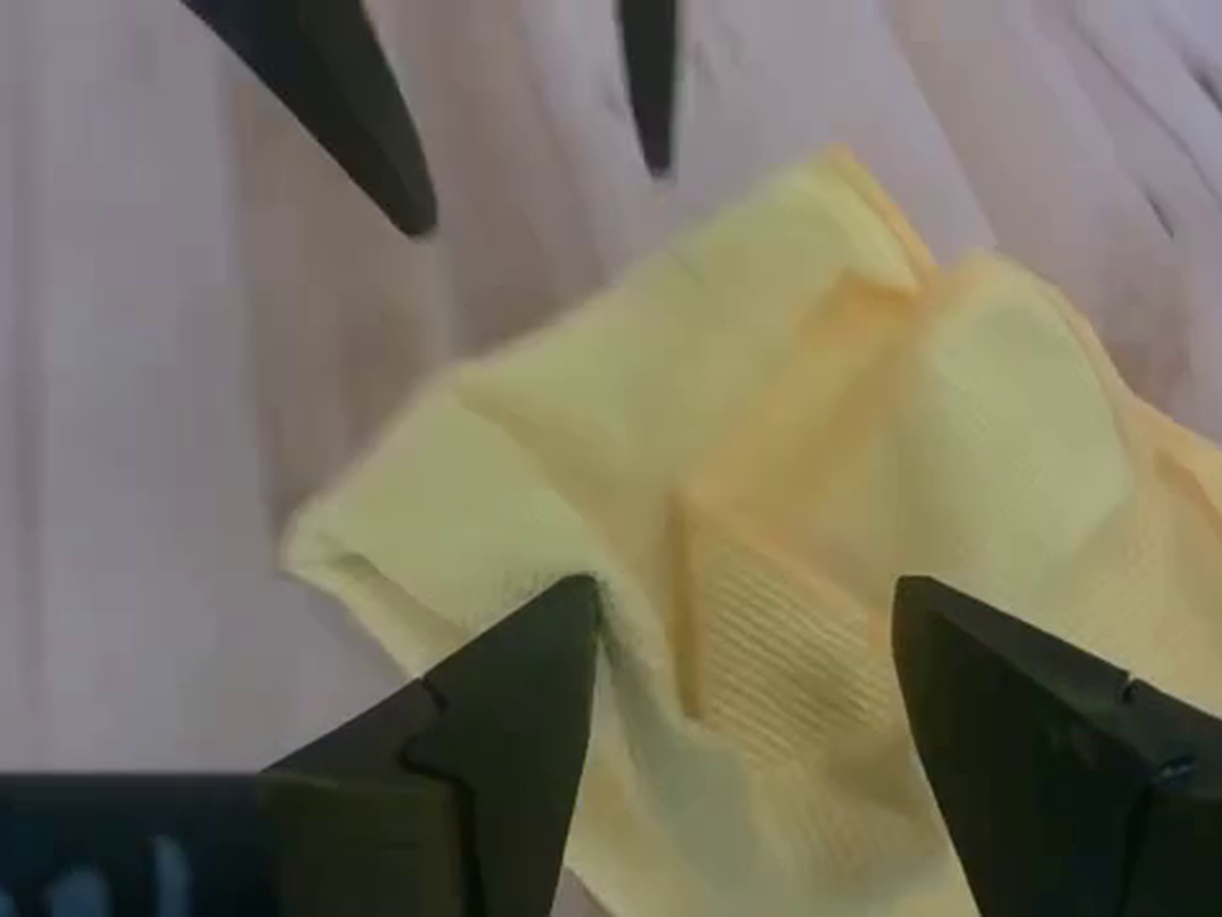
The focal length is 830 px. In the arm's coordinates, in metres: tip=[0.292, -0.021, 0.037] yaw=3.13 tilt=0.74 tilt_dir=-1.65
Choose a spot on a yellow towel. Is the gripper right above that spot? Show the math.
Yellow towel: at (821, 419)
Going straight down, the gripper lands at: (730, 628)
Offset right in the picture ≈ 0.017 m
Offset up in the picture ≈ 0.036 m
Picture right, in the arm's axes = (cos(yaw), sin(yaw)) = (cos(3.13), sin(3.13)) = (-1.000, 0.012)
Picture up, in the arm's axes = (-sin(yaw), cos(yaw)) = (-0.012, -1.000)
Move = offset right × picture right + offset up × picture up = 0.017 × (-1.000, 0.012) + 0.036 × (-0.012, -1.000) = (-0.017, -0.036) m
Goal = tip + move = (0.292, -0.021) + (-0.017, -0.036) = (0.275, -0.057) m
Distance to move = √((-0.017)² + (-0.036)²) = 0.040 m
Lined up (within 0.02 m)? 0.040 ≥ 0.02, so no
